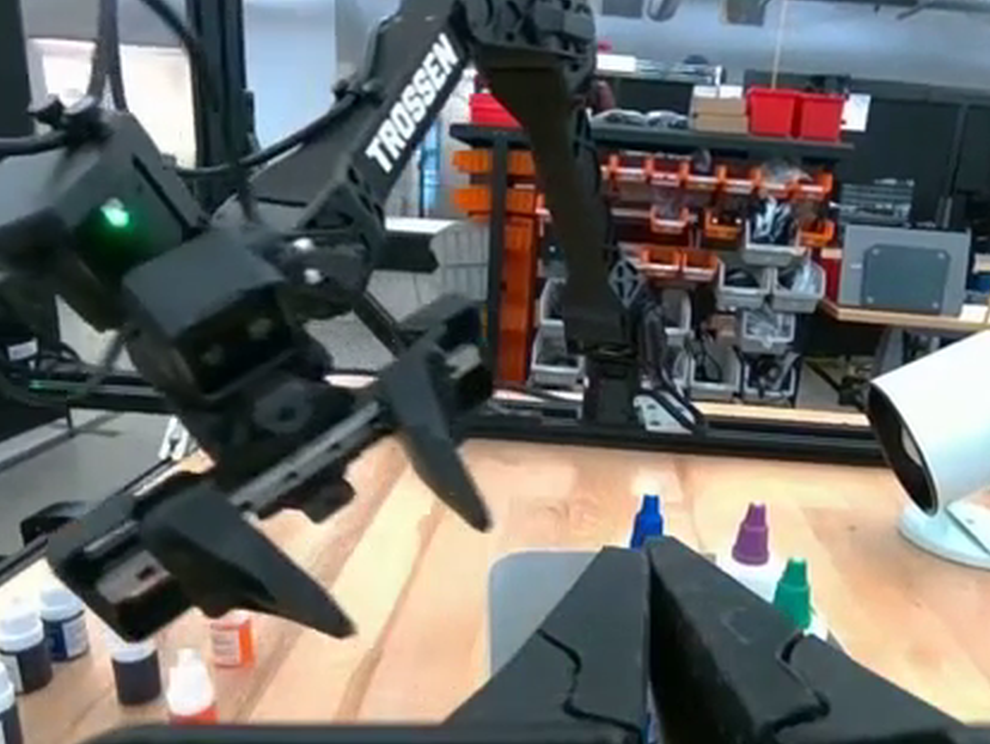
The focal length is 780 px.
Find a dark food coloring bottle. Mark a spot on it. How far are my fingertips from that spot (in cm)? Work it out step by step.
Where the fingertips would meet: pixel (643, 565), depth: about 10.9 cm
Dark food coloring bottle: pixel (20, 630), depth: about 35.4 cm
Ahead = object depth - fingertip depth = 35.4 - 10.9 = 24.5 cm
Right of the fingertips: about -26.1 cm
Down from the fingertips: about 7.2 cm
Total distance = sqrt(ahead^2 + right^2 + down^2) = sqrt(24.5^2 + (-26.1)^2 + 7.2^2) = 36.5 cm
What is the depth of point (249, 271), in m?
0.270
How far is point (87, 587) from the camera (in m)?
0.271
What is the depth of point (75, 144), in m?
0.290
